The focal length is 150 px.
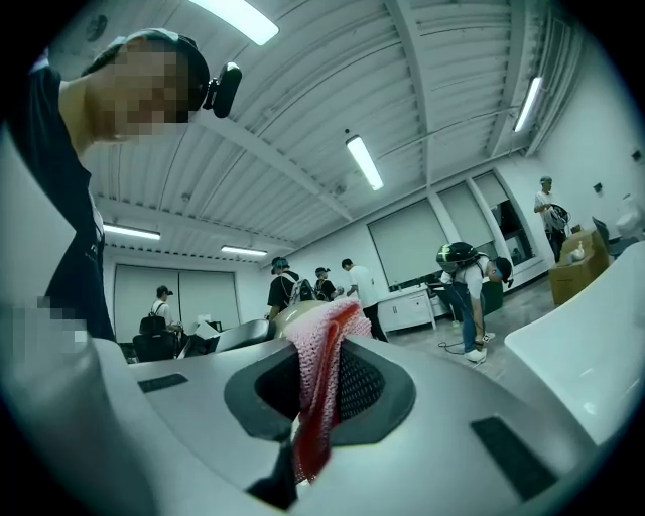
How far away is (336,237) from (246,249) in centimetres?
230.7

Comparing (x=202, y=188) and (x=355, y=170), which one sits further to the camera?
(x=355, y=170)

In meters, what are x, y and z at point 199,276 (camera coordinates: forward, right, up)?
(3.560, -3.518, -0.555)

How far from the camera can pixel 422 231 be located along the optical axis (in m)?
3.054

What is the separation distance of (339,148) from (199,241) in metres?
3.577

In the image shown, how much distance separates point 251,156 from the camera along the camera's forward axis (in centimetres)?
166.9

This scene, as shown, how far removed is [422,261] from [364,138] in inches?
105.61

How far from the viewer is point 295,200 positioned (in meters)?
2.751

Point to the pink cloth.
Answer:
[325,374]

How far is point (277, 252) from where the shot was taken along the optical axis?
479.4 cm

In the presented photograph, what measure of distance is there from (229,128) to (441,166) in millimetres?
3801

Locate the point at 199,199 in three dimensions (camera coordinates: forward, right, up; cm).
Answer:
(196.6, -202.3, 93.9)

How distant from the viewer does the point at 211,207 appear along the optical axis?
223.7 cm

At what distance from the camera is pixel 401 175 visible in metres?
2.681

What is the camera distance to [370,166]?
1.873 m

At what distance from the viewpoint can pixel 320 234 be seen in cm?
406.8

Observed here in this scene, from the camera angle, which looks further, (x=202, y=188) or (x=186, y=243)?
(x=186, y=243)

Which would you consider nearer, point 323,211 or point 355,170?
point 355,170
